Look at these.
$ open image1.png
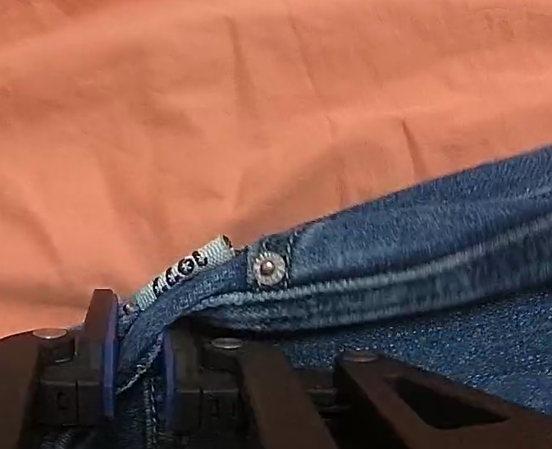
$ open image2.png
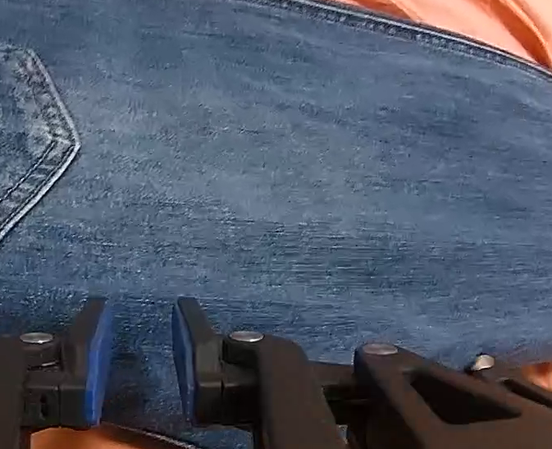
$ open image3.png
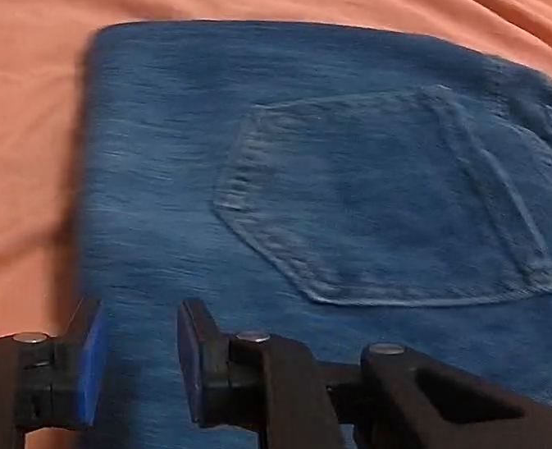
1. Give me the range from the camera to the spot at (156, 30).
318 mm
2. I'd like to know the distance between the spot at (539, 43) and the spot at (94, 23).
377 mm
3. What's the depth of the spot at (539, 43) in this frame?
484 mm
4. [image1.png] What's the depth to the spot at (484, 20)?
182 mm
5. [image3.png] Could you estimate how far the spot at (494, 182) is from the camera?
295 mm
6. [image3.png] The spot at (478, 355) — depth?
242 mm
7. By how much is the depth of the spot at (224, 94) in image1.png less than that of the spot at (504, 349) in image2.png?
61 mm
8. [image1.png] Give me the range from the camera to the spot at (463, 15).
184 mm
